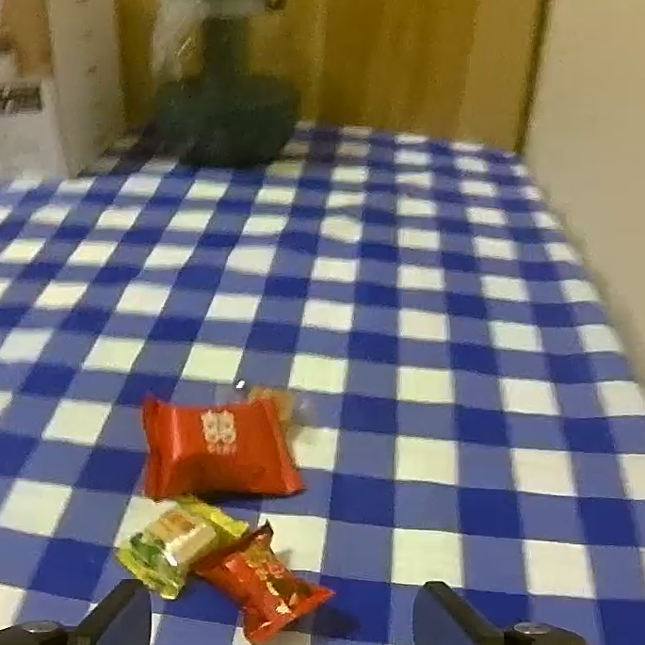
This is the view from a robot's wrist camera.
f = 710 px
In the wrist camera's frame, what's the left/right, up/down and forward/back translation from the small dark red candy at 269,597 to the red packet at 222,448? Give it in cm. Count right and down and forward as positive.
[-2.0, -5.0, +4.7]
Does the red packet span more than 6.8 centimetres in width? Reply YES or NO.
NO
